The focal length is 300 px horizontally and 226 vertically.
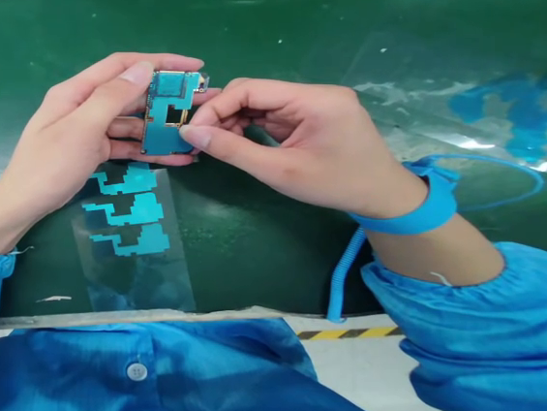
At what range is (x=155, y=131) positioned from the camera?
19.0 centimetres

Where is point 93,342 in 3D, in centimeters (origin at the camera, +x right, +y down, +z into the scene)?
(-17.7, 20.7, 29.9)

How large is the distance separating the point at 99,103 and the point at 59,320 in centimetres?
24.3

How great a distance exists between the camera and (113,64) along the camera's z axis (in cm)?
15.3

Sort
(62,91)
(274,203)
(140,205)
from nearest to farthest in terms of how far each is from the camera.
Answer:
(62,91) → (140,205) → (274,203)

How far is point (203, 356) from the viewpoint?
0.318 metres

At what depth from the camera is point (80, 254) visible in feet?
0.735

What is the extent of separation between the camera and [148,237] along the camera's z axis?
0.251 m

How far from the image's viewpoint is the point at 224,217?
0.282 m

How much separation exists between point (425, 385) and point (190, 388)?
0.201 m

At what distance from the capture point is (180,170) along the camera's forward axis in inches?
10.14

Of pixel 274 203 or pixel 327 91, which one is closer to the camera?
pixel 327 91

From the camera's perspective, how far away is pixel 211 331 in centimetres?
37.6

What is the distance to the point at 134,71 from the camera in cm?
15.0

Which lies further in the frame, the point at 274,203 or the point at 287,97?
the point at 274,203

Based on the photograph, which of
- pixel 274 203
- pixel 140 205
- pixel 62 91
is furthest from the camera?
pixel 274 203

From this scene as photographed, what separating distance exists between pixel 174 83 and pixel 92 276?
209 mm

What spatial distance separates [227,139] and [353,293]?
9.14 inches

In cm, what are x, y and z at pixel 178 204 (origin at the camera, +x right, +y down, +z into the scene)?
(-7.0, -0.1, 26.1)

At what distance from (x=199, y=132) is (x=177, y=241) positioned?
12.8cm

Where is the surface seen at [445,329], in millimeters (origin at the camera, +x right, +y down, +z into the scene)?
(108, 119, 321)

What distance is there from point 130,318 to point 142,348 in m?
0.087

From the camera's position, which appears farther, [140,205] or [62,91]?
[140,205]
